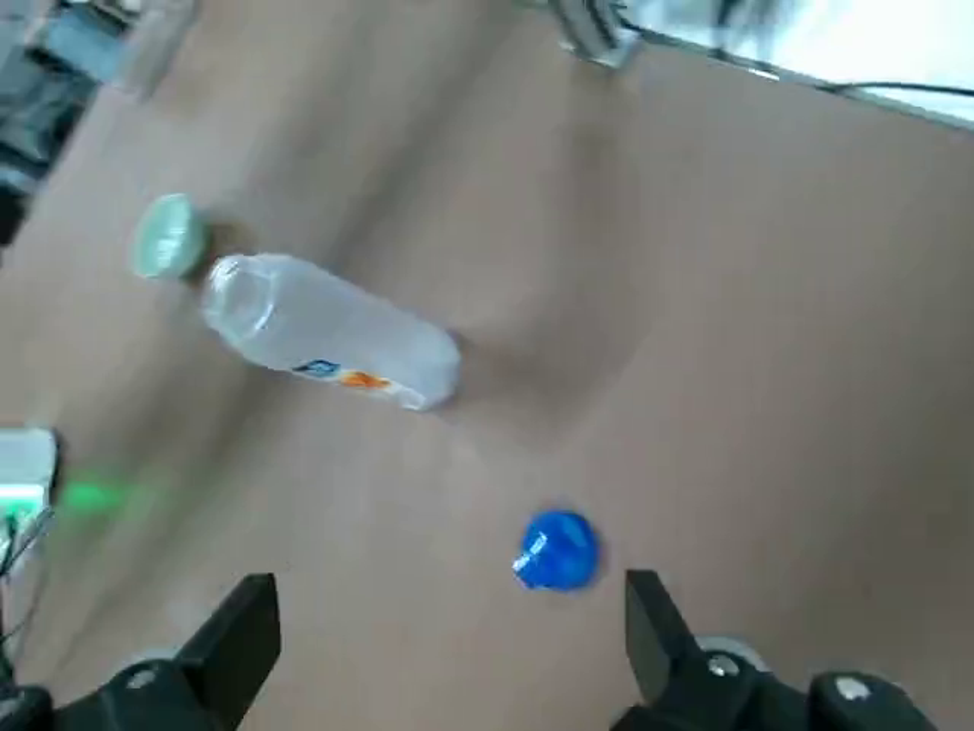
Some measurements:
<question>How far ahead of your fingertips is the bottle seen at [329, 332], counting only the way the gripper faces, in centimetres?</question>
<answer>roughly 30.2 centimetres</answer>
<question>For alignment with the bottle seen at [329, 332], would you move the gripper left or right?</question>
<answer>left</answer>
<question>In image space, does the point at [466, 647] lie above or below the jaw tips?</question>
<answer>below</answer>
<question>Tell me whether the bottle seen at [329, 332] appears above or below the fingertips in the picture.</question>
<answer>above</answer>
